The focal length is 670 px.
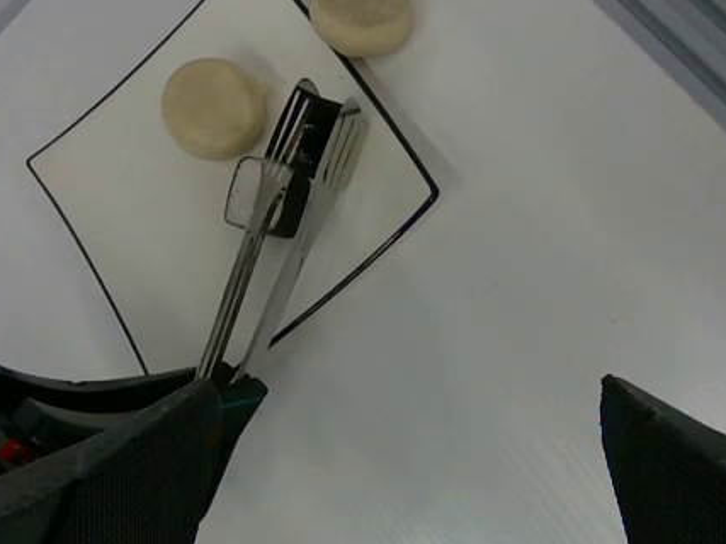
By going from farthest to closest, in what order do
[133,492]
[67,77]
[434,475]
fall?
1. [67,77]
2. [434,475]
3. [133,492]

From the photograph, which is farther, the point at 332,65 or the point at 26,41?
the point at 26,41

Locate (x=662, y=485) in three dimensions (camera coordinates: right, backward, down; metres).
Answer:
(0.050, -0.107, 0.036)

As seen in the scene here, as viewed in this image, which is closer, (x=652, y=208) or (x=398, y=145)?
(x=652, y=208)

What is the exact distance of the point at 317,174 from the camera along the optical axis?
38.1 cm

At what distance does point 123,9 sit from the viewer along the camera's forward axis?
1.639 feet

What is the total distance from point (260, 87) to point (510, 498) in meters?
0.282

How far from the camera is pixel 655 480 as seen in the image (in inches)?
4.30

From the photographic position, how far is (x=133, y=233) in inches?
17.94

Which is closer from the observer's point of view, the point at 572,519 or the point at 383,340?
the point at 572,519

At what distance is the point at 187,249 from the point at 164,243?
1.9 cm

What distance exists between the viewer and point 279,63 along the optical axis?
42.9 cm

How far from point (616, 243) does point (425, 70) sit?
0.503 ft

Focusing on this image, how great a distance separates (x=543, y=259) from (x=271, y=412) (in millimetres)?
185

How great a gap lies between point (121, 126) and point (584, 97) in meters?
0.308

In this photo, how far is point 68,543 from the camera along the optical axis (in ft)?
0.284

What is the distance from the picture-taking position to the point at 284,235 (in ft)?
1.317

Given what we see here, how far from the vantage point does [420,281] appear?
1.250ft

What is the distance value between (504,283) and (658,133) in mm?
114

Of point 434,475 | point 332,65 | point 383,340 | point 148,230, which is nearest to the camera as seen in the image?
point 434,475

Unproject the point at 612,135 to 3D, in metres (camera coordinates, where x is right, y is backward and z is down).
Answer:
(0.136, -0.354, -0.074)

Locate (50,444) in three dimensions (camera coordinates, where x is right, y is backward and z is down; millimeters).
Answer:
(-117, -254, 65)

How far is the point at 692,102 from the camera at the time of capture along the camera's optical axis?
0.341m
